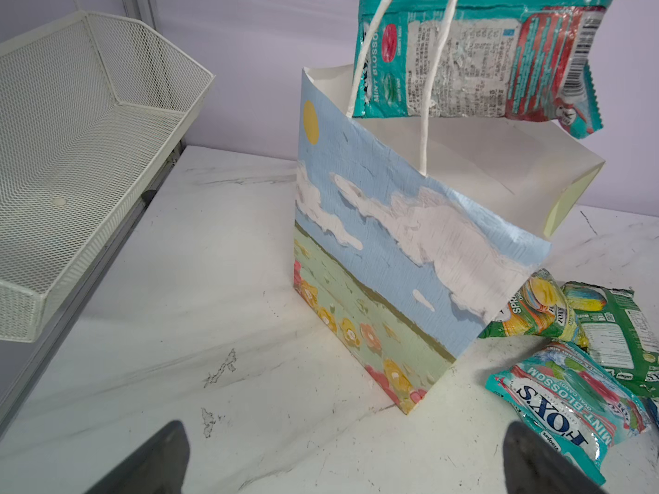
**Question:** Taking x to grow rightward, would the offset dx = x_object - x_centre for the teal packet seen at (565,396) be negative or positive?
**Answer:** positive

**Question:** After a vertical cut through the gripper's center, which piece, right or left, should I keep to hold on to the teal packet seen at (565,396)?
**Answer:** right

